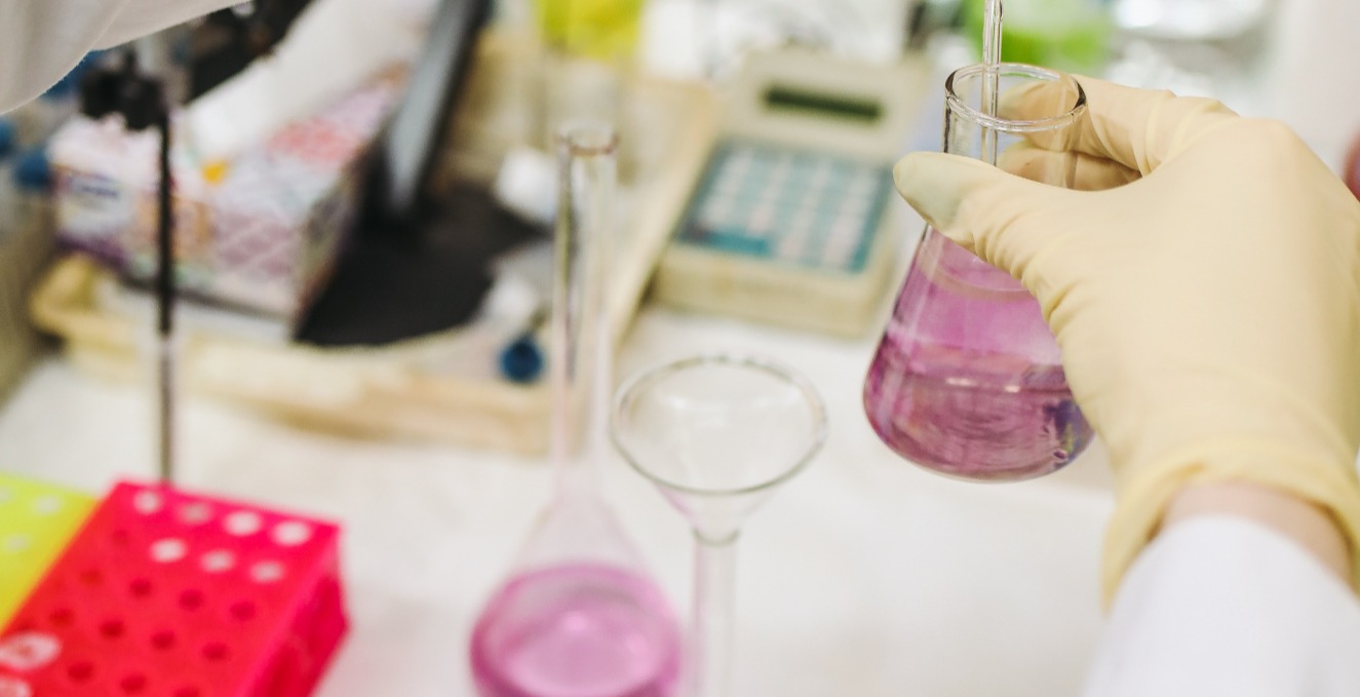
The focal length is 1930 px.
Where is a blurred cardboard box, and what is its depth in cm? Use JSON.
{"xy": [225, 204], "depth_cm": 94.9}
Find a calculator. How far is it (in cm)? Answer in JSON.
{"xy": [799, 196], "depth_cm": 108.3}
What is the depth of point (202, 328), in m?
0.97
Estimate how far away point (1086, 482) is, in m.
0.96
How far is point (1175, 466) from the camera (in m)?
0.58
